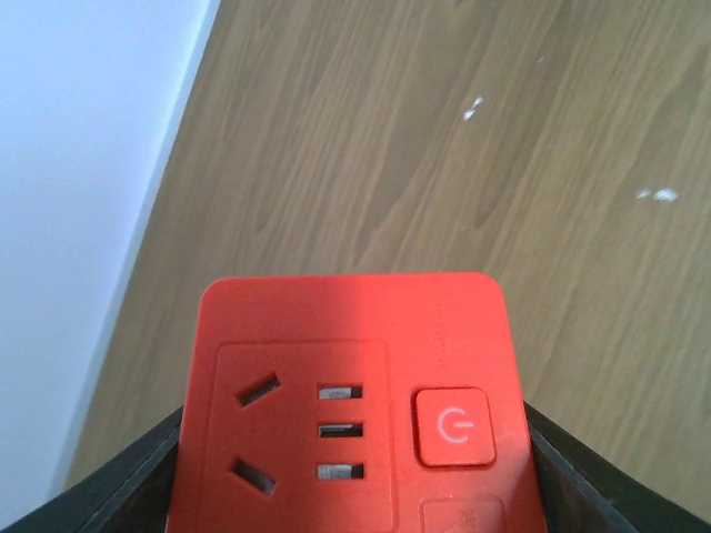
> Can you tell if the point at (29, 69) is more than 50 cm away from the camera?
no
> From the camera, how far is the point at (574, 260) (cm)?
Its depth is about 25.3 cm.
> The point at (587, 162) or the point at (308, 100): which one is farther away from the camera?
The point at (308, 100) is deeper.
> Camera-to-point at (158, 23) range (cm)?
Approximately 37.4 cm.
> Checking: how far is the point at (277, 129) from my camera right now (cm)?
Maybe 35.2 cm.
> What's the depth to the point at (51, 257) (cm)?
That's 36.1 cm.
